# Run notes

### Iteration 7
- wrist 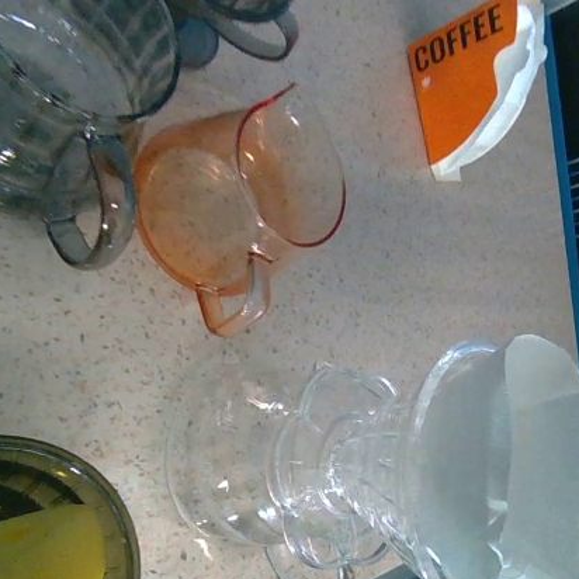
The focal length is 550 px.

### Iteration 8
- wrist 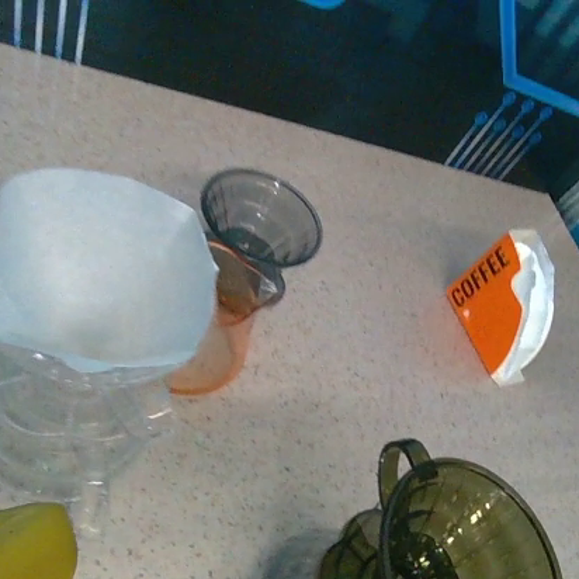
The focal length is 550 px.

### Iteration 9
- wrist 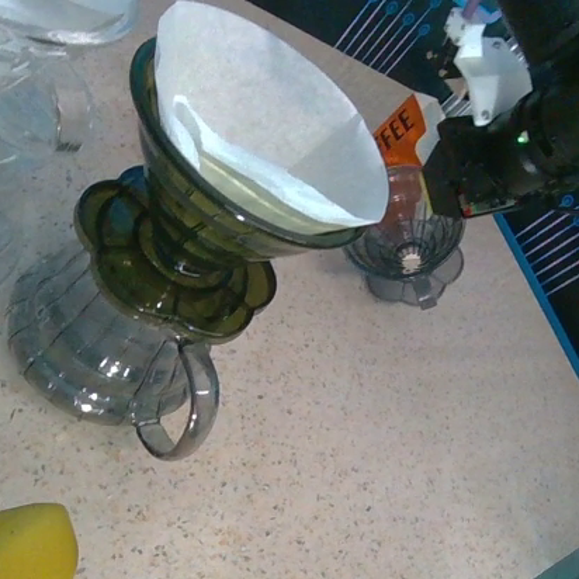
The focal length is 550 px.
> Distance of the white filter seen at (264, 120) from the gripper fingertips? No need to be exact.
0.20m.
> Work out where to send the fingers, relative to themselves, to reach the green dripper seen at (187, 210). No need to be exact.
0.06m to the left, 0.02m up and 0.12m forward to get there.
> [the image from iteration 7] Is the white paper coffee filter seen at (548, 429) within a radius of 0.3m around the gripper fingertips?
yes
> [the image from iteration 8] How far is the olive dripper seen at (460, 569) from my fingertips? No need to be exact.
It measures 0.24m.
